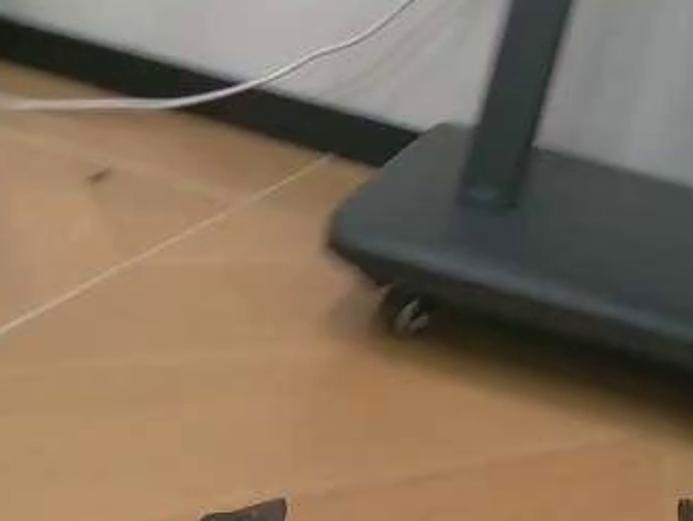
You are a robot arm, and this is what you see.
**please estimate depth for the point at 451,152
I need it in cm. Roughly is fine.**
77 centimeters

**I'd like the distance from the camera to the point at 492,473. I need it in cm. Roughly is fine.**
45 centimeters

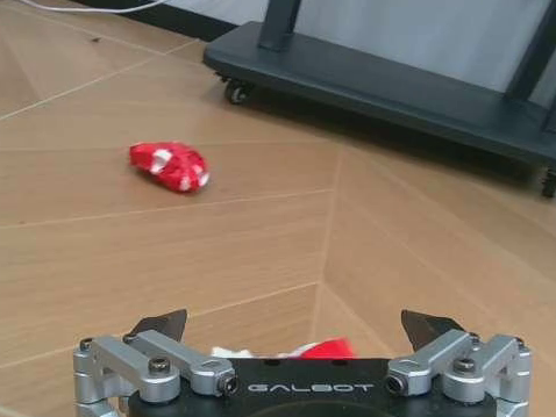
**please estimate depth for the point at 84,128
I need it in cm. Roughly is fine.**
56 centimeters

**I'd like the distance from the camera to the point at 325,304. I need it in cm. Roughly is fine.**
38 centimeters

